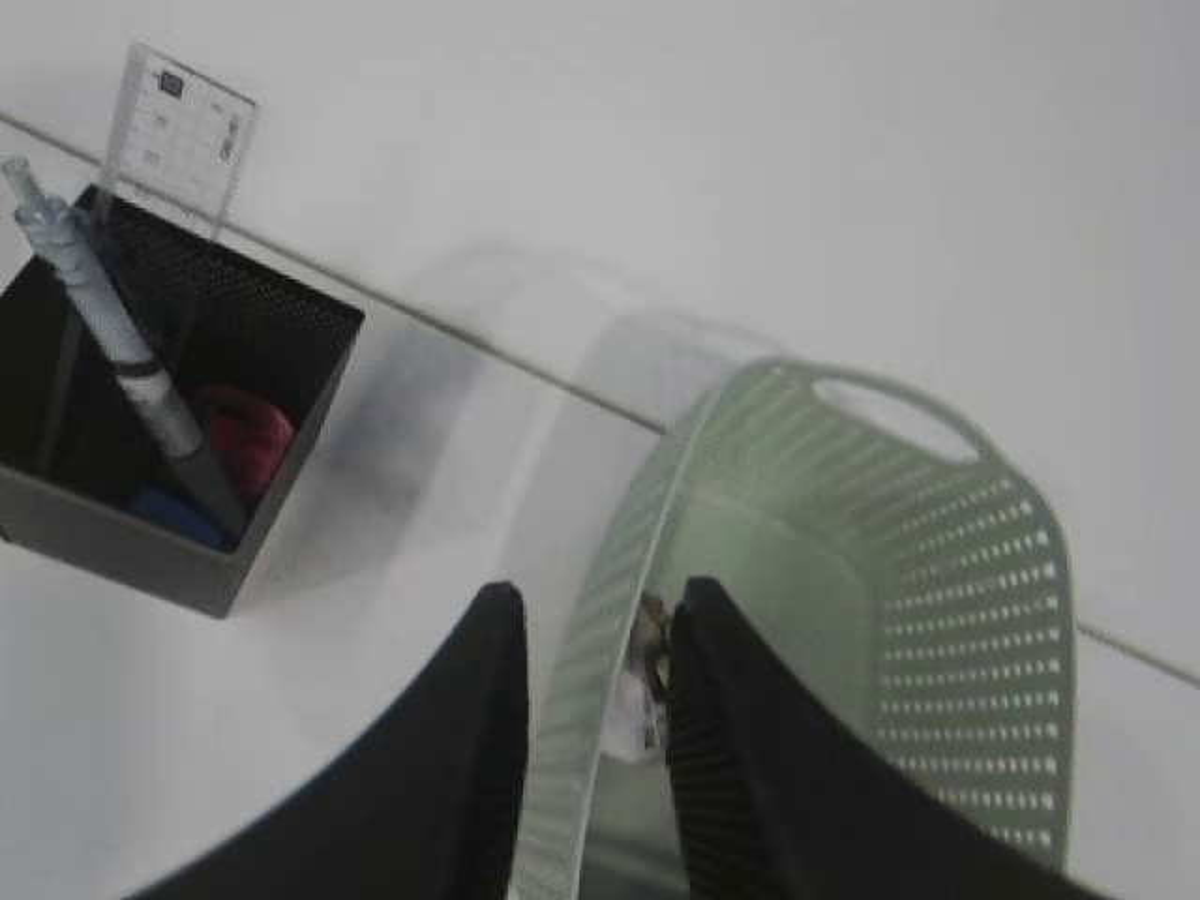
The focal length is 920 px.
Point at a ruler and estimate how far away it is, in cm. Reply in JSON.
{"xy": [180, 141], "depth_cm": 21.4}
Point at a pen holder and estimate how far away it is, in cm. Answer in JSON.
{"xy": [51, 497], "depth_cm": 20.7}
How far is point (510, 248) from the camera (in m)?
0.390
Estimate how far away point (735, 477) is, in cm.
37.2
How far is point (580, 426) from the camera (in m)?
0.372
